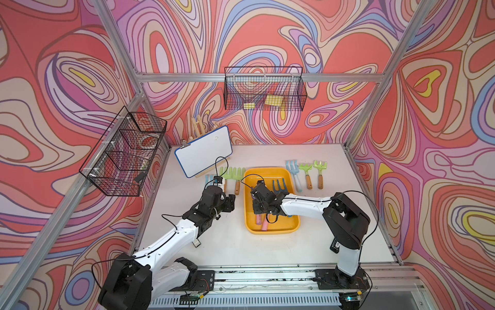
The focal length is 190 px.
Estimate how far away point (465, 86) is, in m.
0.576
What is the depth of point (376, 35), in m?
0.796
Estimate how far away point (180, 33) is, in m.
0.794
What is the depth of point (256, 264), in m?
0.805
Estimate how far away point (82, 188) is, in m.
0.614
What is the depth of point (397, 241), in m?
0.856
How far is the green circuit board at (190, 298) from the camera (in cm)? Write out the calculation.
Edges: (179, 300), (200, 296)
Real size ≈ 8.7 cm
Apparent size = sqrt((200 - 179)^2 + (300 - 296)^2) = 21 px
Distance from the camera = focal length * real size / apparent size = 190 * 8.7 / 21 = 78.7 cm
